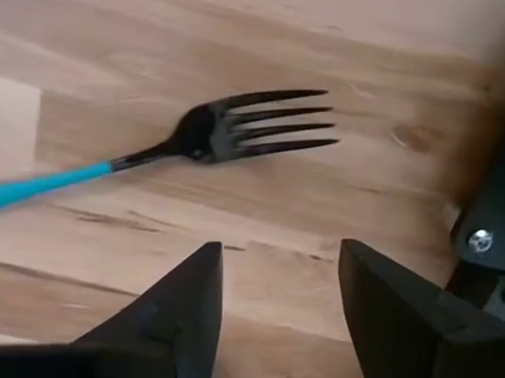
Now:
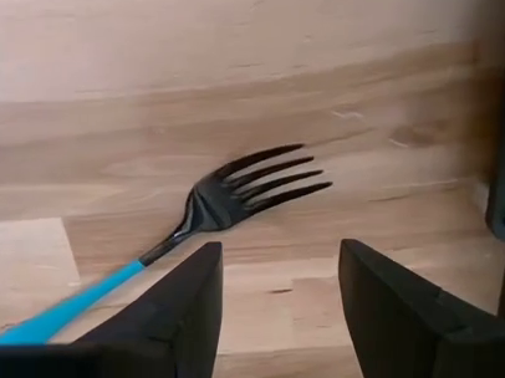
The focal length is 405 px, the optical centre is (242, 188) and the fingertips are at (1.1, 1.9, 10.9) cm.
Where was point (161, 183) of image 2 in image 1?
[161, 92]
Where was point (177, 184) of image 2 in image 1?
[177, 99]
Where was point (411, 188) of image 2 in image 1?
[392, 187]
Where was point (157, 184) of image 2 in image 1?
[156, 91]
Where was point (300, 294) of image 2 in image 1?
[253, 258]
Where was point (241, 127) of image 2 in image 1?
[262, 65]
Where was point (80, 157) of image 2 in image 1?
[89, 31]
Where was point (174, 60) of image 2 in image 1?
out of view
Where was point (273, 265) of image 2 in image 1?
[240, 219]
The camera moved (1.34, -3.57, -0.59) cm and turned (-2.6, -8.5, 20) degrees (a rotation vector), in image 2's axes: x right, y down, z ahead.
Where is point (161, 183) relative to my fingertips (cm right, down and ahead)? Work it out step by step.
In image 1: (161, 92)
Lens distortion: small
Without the rotation = (161, 92) rotated by (2.6, 8.5, -20) degrees = (190, 98)
Shift in y = 98 - 183 = -85 px
Pixels from centre = 98 - 188 = -90 px
Depth = (focal length * move down - pixels from centre * move ahead) / shift = (405 * (-3.57) - (-90) * (-0.59)) / (-85) = (-1445.85 - 53.1) / (-85) = -1498.95 / (-85) = 17.6 cm
Right of the camera = (x - centre x) * depth / focal length = (161 - 242) * 17.6 / 405 = -3.5 cm
Down from the camera = (y - centre y) * depth / focal length = (183 - 188) * 17.6 / 405 = -0.2 cm
Offset = (right, down, depth) - fingertips = (-3.5, -0.2, 17.6) - (1.1, 1.9, 10.9) = (-4.6, -2.1, 6.7) cm
If I closed now, would that point be between the fingertips? no
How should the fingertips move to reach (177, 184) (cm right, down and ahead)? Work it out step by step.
In image 1: (177, 99)
Lens distortion: small
Without the rotation = (177, 99) rotated by (2.6, 8.5, -20) degrees = (207, 99)
Shift in y = 99 - 184 = -85 px
Pixels from centre = 99 - 188 = -89 px
Depth = (focal length * move down - pixels from centre * move ahead) / shift = (405 * (-3.57) - (-89) * (-0.59)) / (-85) = (-1445.85 - 52.51) / (-85) = -1498.36 / (-85) = 17.6 cm
Right of the camera = (x - centre x) * depth / focal length = (177 - 242) * 17.6 / 405 = -2.8 cm
Down from the camera = (y - centre y) * depth / focal length = (184 - 188) * 17.6 / 405 = -0.2 cm
Offset = (right, down, depth) - fingertips = (-2.8, -0.2, 17.6) - (1.1, 1.9, 10.9) = (-3.9, -2.1, 6.7) cm
If I closed now, would that point be between the fingertips? no
